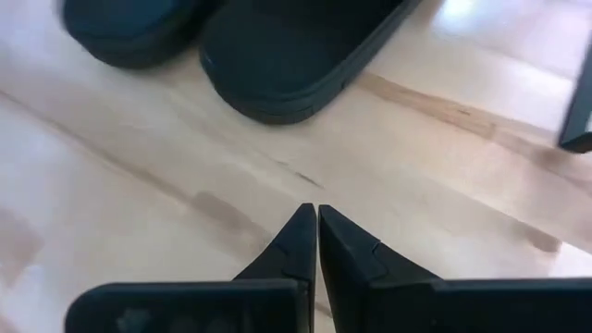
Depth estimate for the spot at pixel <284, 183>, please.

Looks like 6.6 inches.

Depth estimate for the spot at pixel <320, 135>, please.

Looks like 6.8 inches.

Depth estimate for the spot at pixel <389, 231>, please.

Looks like 6.1 inches.

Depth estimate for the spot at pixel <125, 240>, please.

Looks like 6.6 inches.

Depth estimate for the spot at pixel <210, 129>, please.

Looks like 7.1 inches.

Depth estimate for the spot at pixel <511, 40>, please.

Looks like 7.0 inches.

